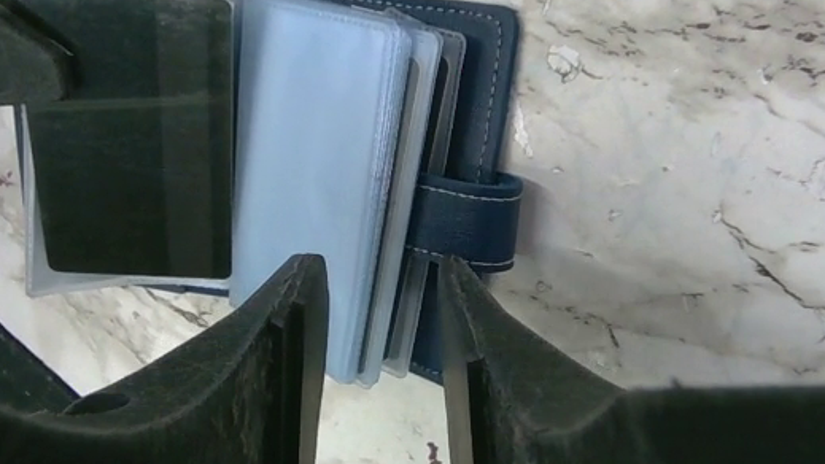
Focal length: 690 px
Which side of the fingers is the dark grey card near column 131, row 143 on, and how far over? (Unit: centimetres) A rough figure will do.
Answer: Left: 7 centimetres.
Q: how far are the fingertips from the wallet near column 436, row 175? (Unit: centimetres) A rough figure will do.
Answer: 3 centimetres.
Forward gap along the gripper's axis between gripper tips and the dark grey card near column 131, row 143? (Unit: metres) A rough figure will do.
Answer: 0.05 metres.
